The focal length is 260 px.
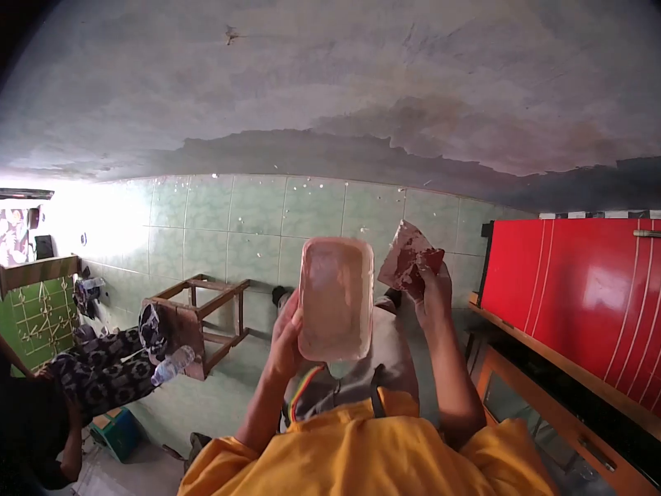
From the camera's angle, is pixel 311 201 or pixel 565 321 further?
pixel 311 201

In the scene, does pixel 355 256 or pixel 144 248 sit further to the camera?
pixel 144 248

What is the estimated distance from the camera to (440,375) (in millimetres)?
366

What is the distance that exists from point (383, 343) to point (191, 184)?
1248 mm

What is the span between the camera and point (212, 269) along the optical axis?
1259mm

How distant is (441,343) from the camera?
1.231 feet

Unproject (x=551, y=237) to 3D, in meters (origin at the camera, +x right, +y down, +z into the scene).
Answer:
(0.734, -0.044, 0.611)

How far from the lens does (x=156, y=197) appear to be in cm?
124.9

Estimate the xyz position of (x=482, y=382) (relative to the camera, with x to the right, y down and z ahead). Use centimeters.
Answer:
(76.6, 69.3, 99.9)

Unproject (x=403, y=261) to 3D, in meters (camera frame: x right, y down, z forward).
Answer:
(0.129, 0.023, 0.439)

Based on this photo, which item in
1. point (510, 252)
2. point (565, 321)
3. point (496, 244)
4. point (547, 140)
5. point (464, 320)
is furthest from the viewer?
point (464, 320)

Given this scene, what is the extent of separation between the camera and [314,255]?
17.70 inches

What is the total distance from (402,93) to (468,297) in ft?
3.758

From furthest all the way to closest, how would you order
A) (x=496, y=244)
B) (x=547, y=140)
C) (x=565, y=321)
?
(x=496, y=244) > (x=565, y=321) > (x=547, y=140)

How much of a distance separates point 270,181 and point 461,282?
1115 mm

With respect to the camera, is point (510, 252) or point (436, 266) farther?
point (510, 252)

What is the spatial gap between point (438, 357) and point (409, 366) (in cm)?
24.4

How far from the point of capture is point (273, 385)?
34.8cm

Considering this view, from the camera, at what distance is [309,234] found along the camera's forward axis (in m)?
1.219

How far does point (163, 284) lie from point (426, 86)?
1.553 meters

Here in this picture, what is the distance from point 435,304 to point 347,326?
15.6 centimetres

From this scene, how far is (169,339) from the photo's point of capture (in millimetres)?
708

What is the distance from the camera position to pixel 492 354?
3.139 ft
